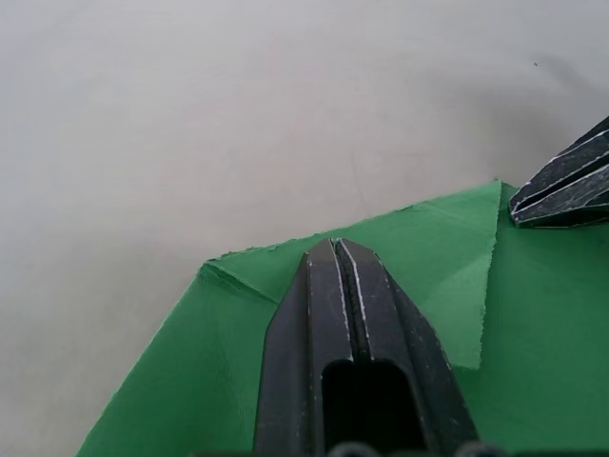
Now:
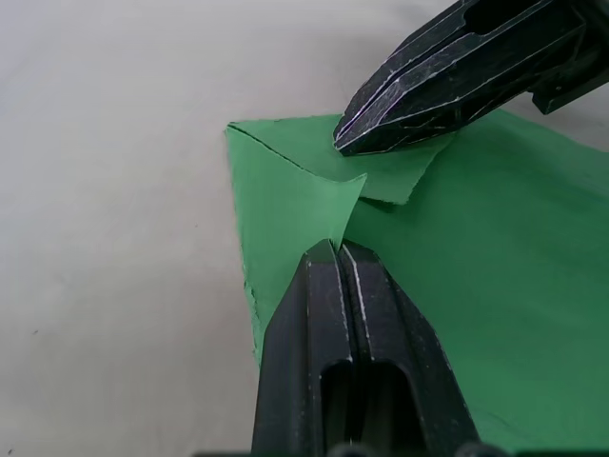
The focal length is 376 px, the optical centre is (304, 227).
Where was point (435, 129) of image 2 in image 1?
moved
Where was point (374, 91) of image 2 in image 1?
moved
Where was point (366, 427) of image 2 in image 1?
on the gripper
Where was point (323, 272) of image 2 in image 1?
on the gripper
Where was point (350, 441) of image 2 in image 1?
on the gripper
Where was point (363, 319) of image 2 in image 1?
on the gripper
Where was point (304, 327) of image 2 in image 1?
on the gripper
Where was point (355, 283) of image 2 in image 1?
on the gripper
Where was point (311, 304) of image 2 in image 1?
on the gripper
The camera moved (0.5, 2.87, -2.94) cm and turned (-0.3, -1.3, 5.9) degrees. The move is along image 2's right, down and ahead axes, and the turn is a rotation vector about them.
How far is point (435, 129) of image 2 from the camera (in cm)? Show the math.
In image 1: it moved, so can't triangulate
Estimated depth: about 12.1 cm
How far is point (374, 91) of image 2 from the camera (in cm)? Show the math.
In image 1: it moved, so can't triangulate
Estimated depth: about 12.4 cm
